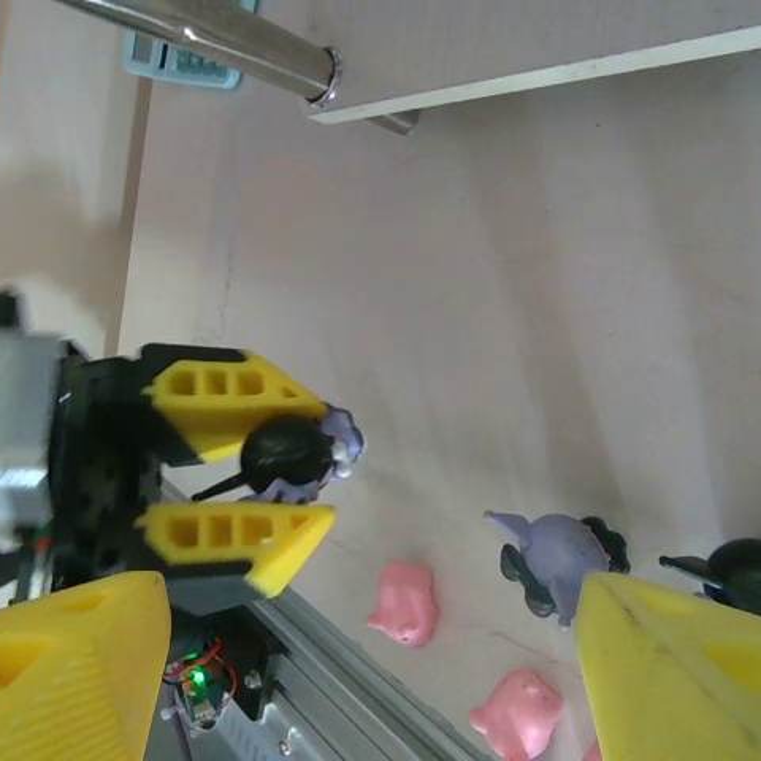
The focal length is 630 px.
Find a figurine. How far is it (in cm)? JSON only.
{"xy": [563, 547], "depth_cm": 24.4}
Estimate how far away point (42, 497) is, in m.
0.166
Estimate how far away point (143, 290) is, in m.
0.623
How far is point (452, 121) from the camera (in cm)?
34.6
